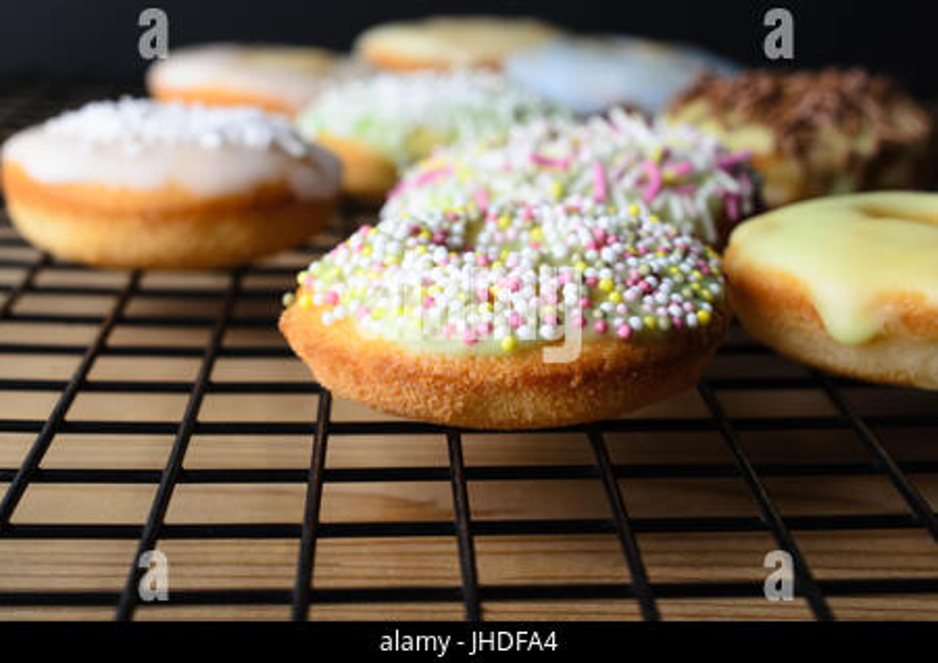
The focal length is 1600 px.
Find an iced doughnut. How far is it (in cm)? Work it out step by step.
Location: (509, 313)
Opposite edges: (280, 326), (726, 309)
Apparent size = sqrt((726 - 280)^2 + (326 - 309)^2) = 446 px
Real size ≈ 7.4 cm
Distance = focal length * real size / apparent size = 1600 * 7.4 / 446 = 26.5 cm
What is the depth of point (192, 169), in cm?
32.7
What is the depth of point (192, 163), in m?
0.328
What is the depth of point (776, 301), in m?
0.287
